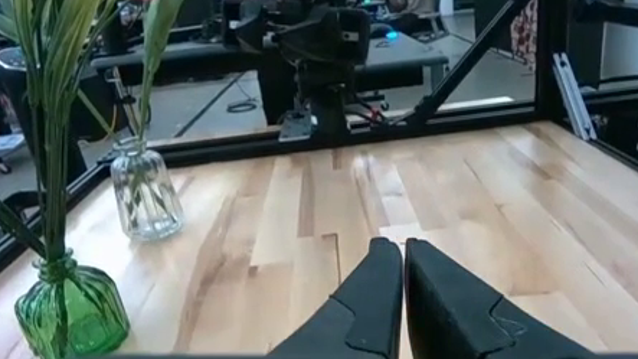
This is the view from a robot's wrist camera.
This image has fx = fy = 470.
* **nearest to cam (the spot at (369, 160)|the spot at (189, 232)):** the spot at (189, 232)
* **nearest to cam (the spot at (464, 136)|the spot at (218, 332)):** the spot at (218, 332)
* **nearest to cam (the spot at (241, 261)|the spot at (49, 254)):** the spot at (49, 254)
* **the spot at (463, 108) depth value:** 79 cm
